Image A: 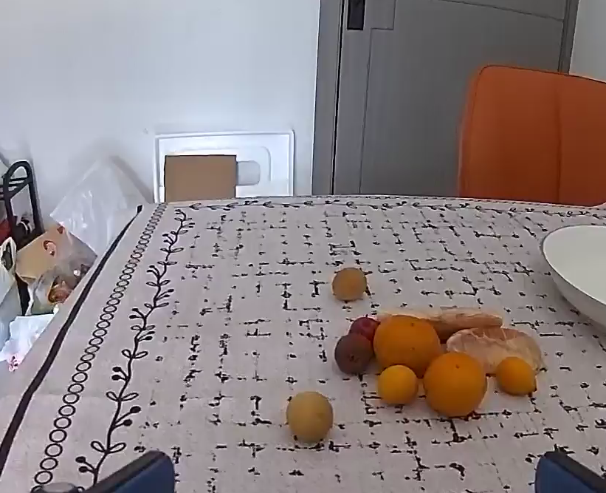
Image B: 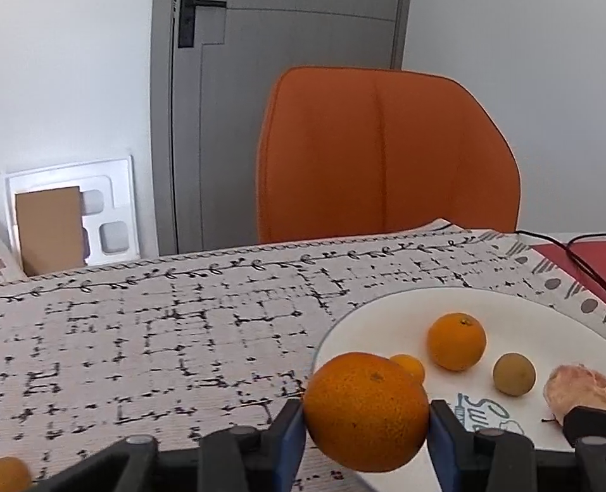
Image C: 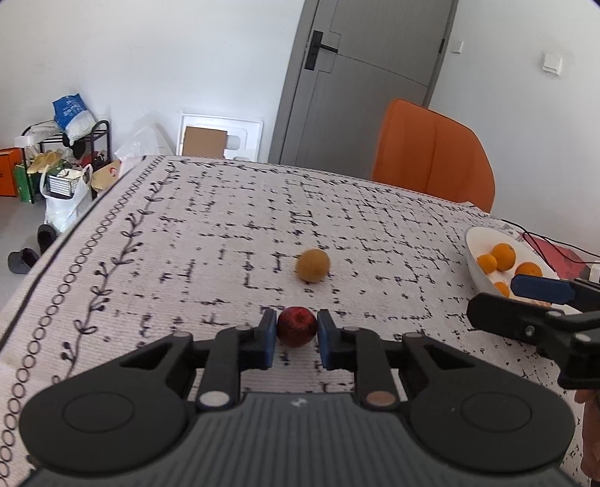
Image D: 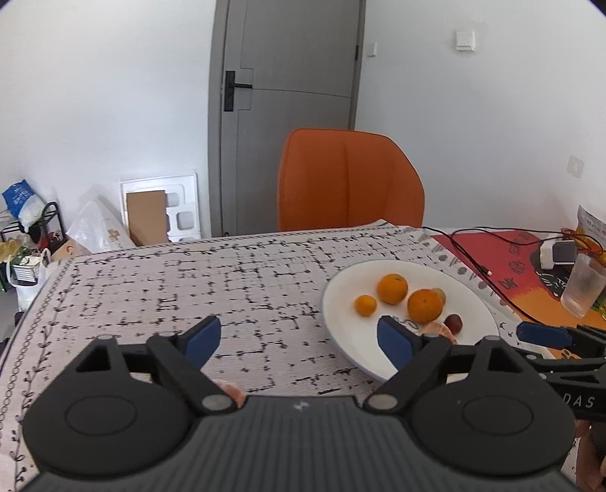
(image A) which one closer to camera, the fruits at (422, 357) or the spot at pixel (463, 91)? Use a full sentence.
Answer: Looking at the fruits at (422, 357) and the spot at pixel (463, 91), the camera sits closer to the fruits at (422, 357).
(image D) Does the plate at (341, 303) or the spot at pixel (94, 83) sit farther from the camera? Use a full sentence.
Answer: In terms of distance to the camera, between the plate at (341, 303) and the spot at pixel (94, 83) the larger belongs to the spot at pixel (94, 83).
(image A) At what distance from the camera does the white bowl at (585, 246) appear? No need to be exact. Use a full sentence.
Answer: The range from the camera to the white bowl at (585, 246) is 49 cm.
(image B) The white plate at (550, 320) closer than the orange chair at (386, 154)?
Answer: Yep.
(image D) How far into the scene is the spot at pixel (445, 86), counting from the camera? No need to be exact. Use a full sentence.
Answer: The spot at pixel (445, 86) lies at roughly 93 cm from the camera.
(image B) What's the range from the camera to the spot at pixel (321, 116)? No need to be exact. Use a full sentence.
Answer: The camera is separated from the spot at pixel (321, 116) by 68 cm.
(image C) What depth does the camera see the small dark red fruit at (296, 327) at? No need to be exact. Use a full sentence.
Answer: The small dark red fruit at (296, 327) lies at roughly 14 cm from the camera.
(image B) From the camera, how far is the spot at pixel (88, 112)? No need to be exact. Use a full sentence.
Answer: The spot at pixel (88, 112) lies at roughly 140 cm from the camera.
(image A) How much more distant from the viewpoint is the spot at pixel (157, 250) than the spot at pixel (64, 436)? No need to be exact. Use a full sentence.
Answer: The depth offset of the spot at pixel (157, 250) relative to the spot at pixel (64, 436) is 23 cm.
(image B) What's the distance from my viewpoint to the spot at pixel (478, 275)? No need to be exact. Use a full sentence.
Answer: The distance from the camera to the spot at pixel (478, 275) is 40 cm.
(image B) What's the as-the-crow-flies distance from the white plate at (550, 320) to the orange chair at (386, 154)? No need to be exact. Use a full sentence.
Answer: The Euclidean distance from the white plate at (550, 320) to the orange chair at (386, 154) measures 52 cm.
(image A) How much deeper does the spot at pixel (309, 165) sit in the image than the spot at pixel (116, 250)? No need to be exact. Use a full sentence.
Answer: The camera's distance to the spot at pixel (309, 165) is greater than its distance to the spot at pixel (116, 250) by 135 cm.
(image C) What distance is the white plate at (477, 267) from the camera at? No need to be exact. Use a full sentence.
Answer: The distance from the camera to the white plate at (477, 267) is 24 cm.
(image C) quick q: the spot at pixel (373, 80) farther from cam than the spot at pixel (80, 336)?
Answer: Yep.
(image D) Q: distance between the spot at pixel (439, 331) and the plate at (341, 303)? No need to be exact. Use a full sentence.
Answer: The straight-line distance between the spot at pixel (439, 331) and the plate at (341, 303) is 11 cm.
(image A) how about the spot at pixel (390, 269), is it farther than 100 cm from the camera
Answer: Nope.
